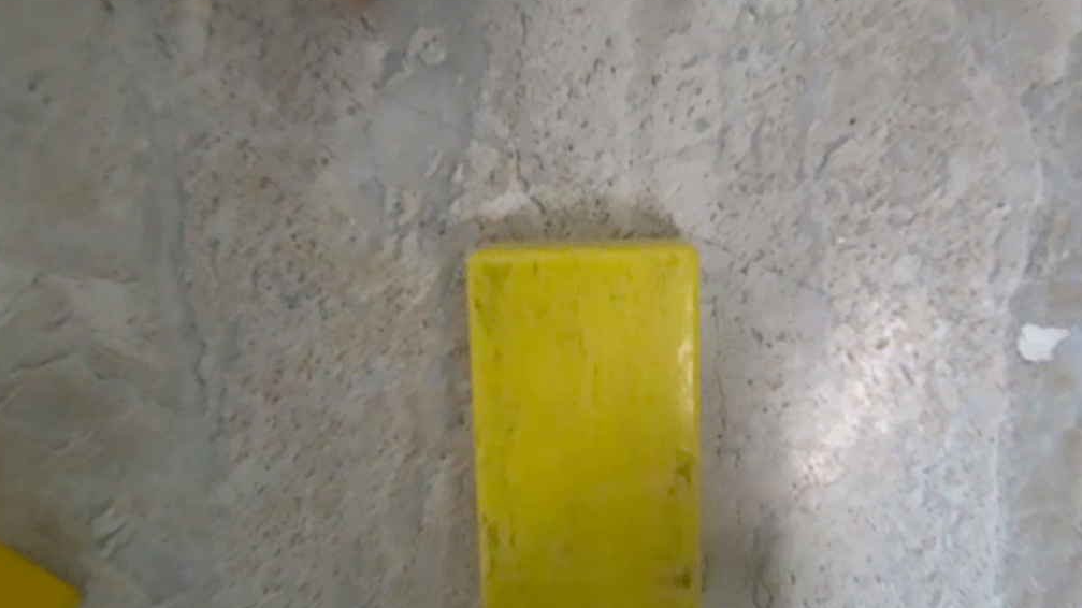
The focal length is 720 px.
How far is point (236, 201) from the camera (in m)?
0.10
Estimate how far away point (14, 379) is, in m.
0.10
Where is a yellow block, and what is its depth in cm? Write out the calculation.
Position in the image: (579, 316)
Edge pixels: (481, 561), (700, 560)
Apparent span = sqrt((700 - 481)**2 + (561 - 560)**2) = 219 px
Physical span ~ 2.8 cm
Depth = focal length * physical span / apparent span = 720 * 2.8 / 219 = 9.2 cm
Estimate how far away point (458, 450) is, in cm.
10.2
